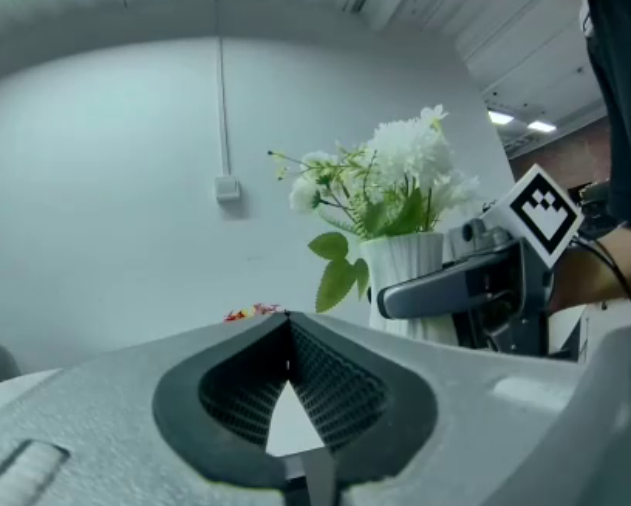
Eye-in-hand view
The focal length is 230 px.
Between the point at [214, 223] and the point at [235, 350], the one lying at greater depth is the point at [214, 223].
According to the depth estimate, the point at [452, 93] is 0.55 m from the camera.
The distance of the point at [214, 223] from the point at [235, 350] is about 0.28 m.
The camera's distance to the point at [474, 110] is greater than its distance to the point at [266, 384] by 0.49 m.
